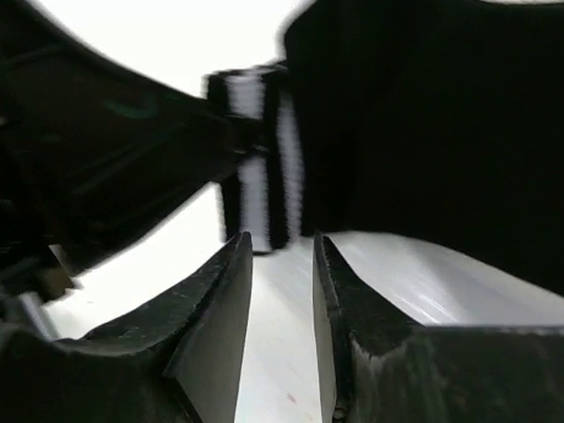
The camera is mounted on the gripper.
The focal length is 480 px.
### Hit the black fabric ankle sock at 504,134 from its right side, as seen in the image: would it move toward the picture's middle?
yes

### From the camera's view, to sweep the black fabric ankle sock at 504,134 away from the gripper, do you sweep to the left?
no

